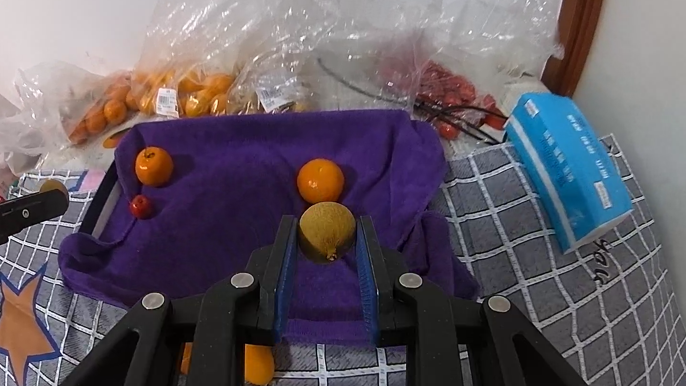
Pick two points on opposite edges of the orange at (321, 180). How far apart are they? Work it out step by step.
True size ~ 4.2 cm
Endpoints: (296, 184), (344, 177)
Size in pixels = sqrt((344 - 296)**2 + (184 - 177)**2) = 49 px
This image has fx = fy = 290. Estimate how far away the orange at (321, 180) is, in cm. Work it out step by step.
Depth = focal length * true size / size in pixels = 290 * 4.2 / 49 = 24.9 cm
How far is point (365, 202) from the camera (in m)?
0.26
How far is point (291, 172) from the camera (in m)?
0.28
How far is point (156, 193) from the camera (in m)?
0.28
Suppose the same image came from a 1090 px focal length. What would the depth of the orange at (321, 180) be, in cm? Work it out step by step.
Depth = focal length * true size / size in pixels = 1090 * 4.2 / 49 = 93.4 cm
